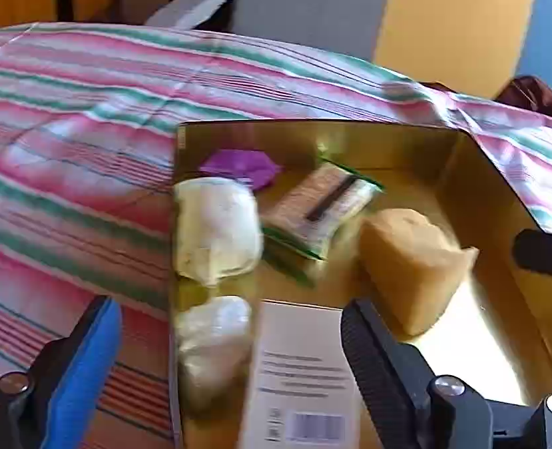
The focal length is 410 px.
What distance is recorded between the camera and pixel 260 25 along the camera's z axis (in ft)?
3.17

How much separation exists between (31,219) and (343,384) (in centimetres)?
25.9

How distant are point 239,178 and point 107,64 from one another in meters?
0.30

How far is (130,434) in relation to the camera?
193 millimetres

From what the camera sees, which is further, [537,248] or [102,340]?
[537,248]

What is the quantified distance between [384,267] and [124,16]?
141.5 centimetres

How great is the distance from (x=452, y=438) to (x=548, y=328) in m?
0.28

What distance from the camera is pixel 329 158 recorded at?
366 mm

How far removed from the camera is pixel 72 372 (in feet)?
0.25

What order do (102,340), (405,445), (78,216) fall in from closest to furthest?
1. (405,445)
2. (102,340)
3. (78,216)

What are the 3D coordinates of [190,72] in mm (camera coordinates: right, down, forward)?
(-104, -187, 471)

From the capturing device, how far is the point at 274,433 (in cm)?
15.8

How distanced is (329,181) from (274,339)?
6.76 inches

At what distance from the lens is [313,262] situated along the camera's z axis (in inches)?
11.68

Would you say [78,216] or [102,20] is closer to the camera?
[78,216]

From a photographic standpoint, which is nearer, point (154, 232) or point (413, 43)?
point (154, 232)

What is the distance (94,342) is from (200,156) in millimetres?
257

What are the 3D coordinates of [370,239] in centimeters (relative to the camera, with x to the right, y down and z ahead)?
(6.4, 1.1, 27.2)

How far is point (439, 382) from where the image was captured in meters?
0.08

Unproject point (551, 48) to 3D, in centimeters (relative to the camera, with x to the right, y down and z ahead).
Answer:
(75.3, -44.1, 83.5)

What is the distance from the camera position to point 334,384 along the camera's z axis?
0.18m

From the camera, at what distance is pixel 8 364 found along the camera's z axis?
0.658ft

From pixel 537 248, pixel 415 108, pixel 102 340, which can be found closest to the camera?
pixel 102 340
